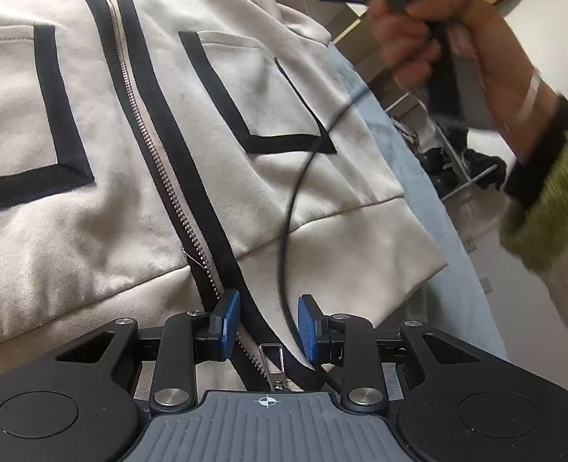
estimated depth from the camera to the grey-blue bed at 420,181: 0.532 metres
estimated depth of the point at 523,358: 1.238 metres
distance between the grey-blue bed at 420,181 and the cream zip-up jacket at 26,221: 0.555 metres
